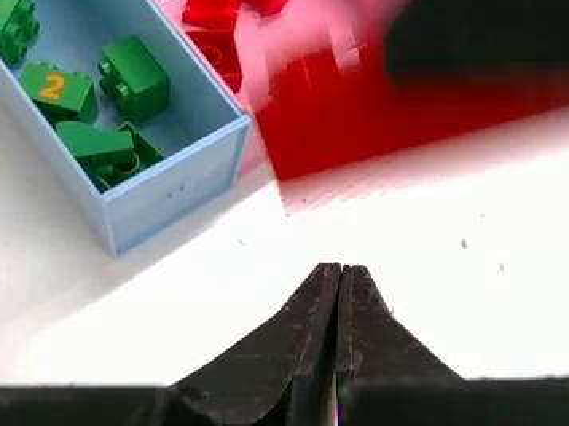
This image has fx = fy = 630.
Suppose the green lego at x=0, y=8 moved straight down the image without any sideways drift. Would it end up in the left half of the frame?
yes
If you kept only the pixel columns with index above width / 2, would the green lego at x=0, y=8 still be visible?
no
